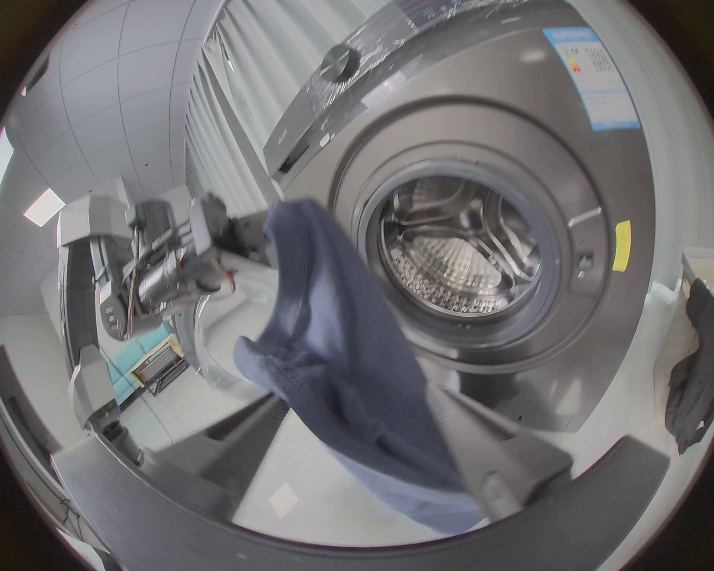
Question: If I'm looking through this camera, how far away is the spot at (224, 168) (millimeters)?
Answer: 1520 mm

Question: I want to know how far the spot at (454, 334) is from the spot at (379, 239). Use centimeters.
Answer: 24.7 cm

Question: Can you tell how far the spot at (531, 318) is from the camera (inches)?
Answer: 8.4 in

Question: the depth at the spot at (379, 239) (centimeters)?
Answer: 40.5 cm

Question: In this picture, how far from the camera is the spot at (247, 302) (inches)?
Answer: 13.9 in

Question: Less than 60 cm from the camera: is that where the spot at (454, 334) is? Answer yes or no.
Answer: yes

